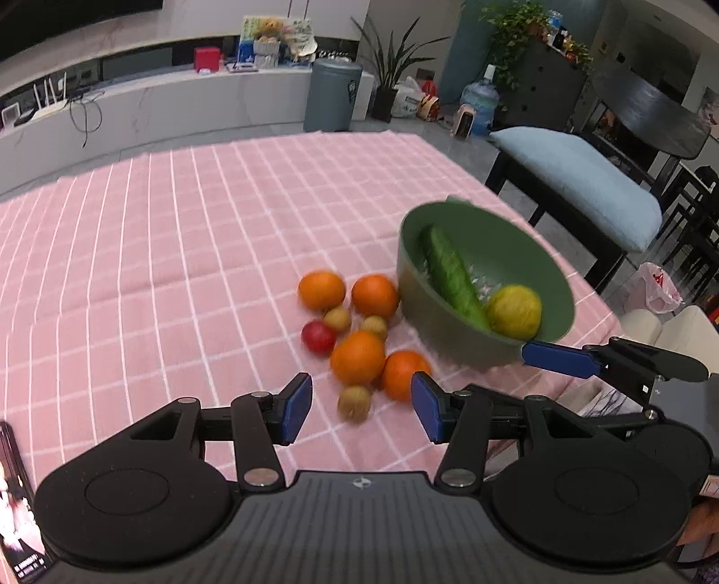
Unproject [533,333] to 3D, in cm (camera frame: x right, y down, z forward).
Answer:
(15.9, 3.1, 28.7)

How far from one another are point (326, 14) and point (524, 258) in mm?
1791

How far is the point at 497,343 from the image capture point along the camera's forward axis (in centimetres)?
23.1

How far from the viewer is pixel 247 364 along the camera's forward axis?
0.841 ft

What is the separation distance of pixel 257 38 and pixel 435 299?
5.592ft

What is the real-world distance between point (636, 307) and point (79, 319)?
1.575 meters

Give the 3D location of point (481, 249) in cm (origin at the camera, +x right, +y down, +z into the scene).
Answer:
(13.6, -6.0, 37.1)

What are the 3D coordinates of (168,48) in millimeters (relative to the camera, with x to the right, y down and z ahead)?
(-937, -1207, 1050)

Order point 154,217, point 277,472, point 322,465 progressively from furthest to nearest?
point 154,217 > point 322,465 > point 277,472

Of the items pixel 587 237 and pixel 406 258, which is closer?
pixel 406 258

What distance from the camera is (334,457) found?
0.223 metres

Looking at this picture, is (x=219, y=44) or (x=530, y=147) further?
(x=219, y=44)

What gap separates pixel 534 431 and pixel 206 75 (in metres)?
1.652

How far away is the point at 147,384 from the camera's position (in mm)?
220

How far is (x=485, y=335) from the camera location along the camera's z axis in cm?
22.9

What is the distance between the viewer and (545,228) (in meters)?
1.310

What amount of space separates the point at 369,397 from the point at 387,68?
1945 millimetres

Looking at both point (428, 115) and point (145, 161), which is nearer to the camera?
point (145, 161)

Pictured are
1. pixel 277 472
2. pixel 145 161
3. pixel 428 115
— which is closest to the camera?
pixel 277 472

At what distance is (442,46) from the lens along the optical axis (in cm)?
168.4

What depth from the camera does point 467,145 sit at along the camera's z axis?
5.911 ft

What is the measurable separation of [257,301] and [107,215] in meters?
0.260

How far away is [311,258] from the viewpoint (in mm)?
353
